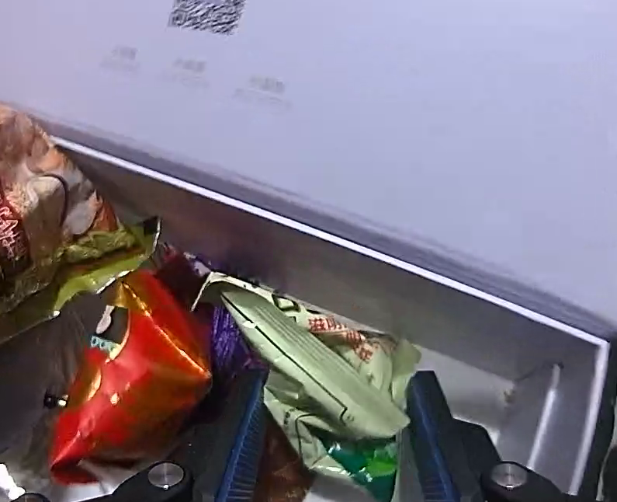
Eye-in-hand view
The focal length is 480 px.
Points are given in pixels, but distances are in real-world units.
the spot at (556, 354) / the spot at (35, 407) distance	14.0 cm.
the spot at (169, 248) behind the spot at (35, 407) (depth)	2.7 cm.
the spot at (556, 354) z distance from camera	10.2 cm.
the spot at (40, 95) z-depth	12.1 cm.
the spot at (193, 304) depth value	12.0 cm.
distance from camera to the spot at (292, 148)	10.0 cm.
